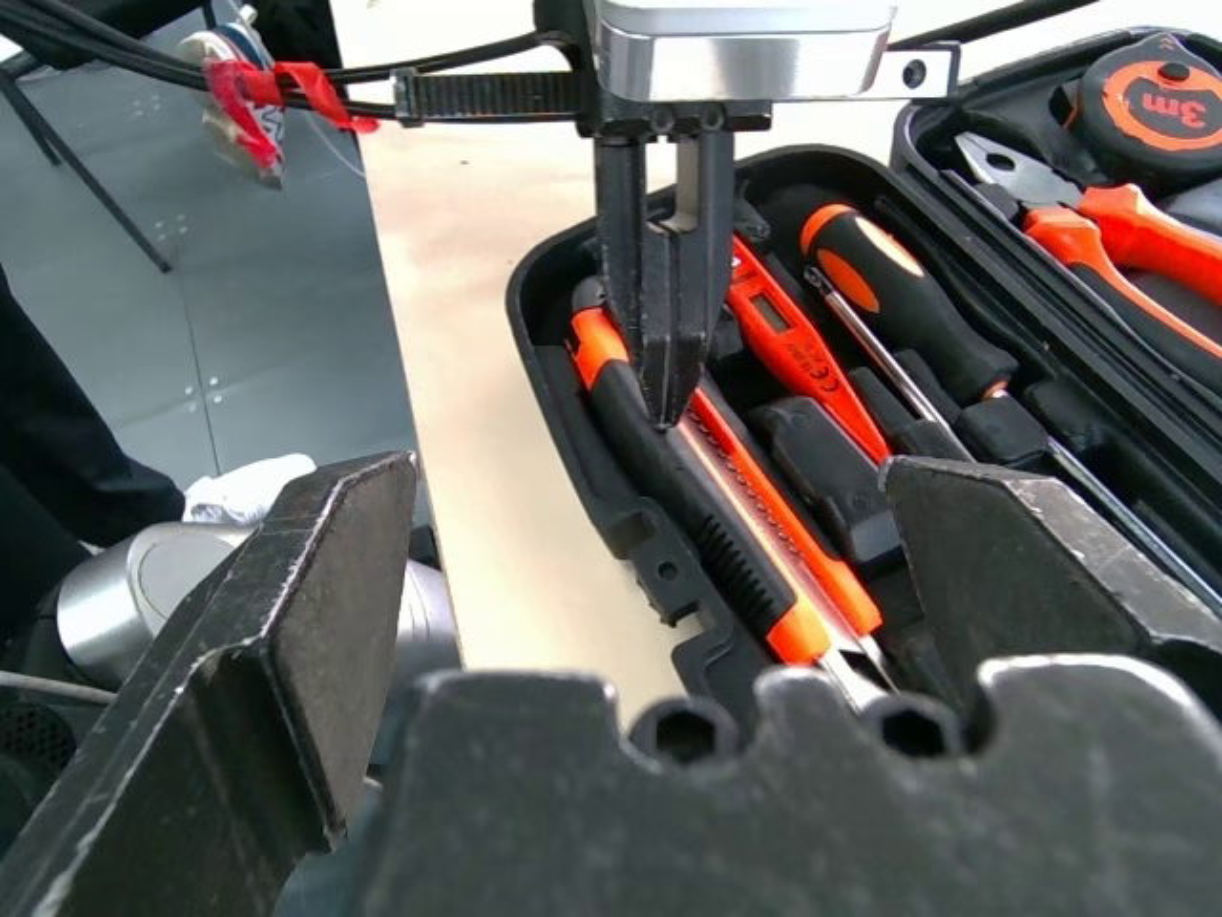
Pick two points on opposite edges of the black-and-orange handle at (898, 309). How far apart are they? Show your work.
Real size ≈ 2.2 cm
Edge pixels: (876, 331), (930, 278)
Apparent size = √((930 − 876)² + (331 − 278)²) = 76 px
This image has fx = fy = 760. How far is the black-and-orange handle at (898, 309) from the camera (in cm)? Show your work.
Distance from the camera = focal length × real size / apparent size = 760 × 2.2 / 76 = 22.0 cm
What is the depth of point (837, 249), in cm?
24.0
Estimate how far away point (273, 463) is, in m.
1.064
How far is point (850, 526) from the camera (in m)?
0.191
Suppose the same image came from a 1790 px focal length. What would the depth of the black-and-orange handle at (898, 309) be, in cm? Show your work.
Distance from the camera = focal length × real size / apparent size = 1790 × 2.2 / 76 = 51.8 cm
